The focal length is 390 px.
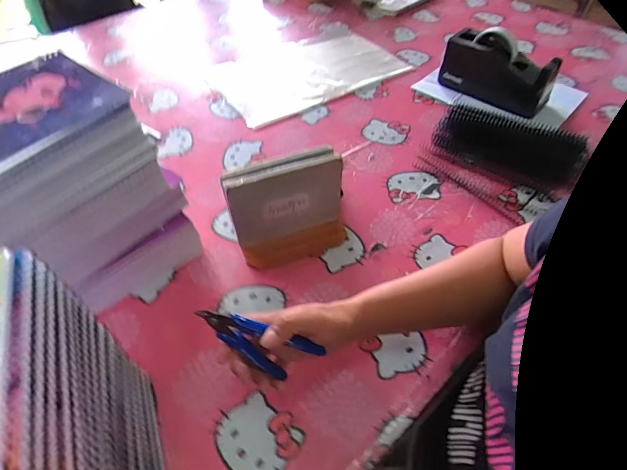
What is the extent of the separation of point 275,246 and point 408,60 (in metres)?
0.59

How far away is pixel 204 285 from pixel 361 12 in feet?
2.88

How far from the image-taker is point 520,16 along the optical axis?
38.55 inches

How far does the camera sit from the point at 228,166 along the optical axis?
25.75 inches

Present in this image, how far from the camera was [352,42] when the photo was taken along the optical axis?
0.94 m

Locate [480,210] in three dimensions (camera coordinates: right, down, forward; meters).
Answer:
(0.249, -0.036, 0.576)

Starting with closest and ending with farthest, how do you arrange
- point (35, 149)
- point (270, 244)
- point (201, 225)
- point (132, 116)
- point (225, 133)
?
point (35, 149), point (132, 116), point (270, 244), point (201, 225), point (225, 133)

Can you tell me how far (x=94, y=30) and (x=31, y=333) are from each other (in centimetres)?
111.3

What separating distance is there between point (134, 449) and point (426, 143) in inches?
23.37

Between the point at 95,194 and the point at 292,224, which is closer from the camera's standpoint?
the point at 95,194

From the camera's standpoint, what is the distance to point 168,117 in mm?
748

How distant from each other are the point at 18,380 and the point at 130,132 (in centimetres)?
24.7

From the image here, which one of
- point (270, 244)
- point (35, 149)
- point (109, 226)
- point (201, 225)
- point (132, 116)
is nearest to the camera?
point (35, 149)

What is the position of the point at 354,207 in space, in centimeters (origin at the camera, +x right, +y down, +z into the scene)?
(6.2, -4.1, 58.3)

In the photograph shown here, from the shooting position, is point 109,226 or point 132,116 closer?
point 132,116

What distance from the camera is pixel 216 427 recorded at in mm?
395

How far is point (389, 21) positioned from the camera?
3.287 feet

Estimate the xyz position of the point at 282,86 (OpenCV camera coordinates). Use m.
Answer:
(-0.074, -0.351, 0.915)

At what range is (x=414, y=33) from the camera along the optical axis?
96.1cm

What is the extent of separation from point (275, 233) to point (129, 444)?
29.0 centimetres

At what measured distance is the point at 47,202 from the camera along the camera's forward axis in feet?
1.14

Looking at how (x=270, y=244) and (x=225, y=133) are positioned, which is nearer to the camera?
(x=270, y=244)

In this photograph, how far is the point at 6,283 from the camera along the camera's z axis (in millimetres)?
237
